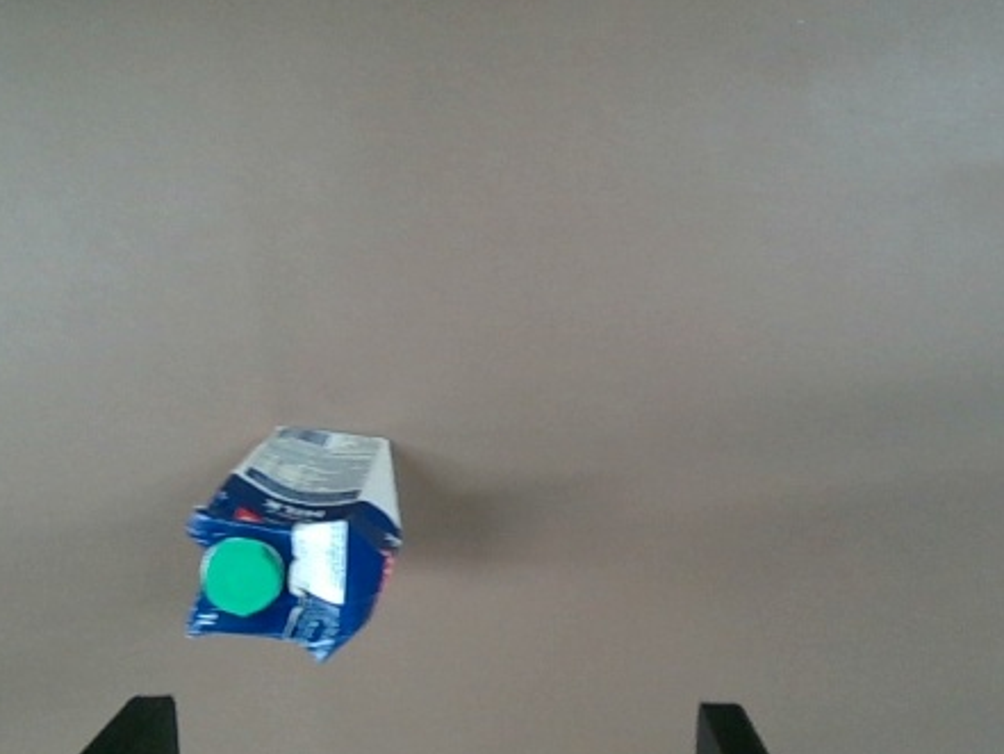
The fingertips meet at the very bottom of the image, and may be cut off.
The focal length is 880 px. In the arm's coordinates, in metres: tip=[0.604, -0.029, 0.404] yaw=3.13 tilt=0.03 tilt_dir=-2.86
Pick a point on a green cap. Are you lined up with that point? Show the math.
Green cap: pixel (242, 572)
Where the gripper would land: (465, 430)
Offset right in the picture: about -0.094 m
Offset up in the picture: about -0.033 m
Picture right, in the arm's axes = (cos(yaw), sin(yaw)) = (cos(3.13), sin(3.13)) = (-1.000, 0.012)
Picture up, in the arm's axes = (-sin(yaw), cos(yaw)) = (-0.012, -1.000)
Move = offset right * picture right + offset up * picture up = -0.094 * (-1.000, 0.012) + (-0.033) * (-0.012, -1.000) = (0.094, 0.032) m
Target = tip + move = (0.604, -0.029) + (0.094, 0.032) = (0.698, 0.003) m
Distance to move = sqrt(0.094^2 + 0.032^2) = 0.099 m
Lined up (within 0.02 m)? 0.099 >= 0.02, so no
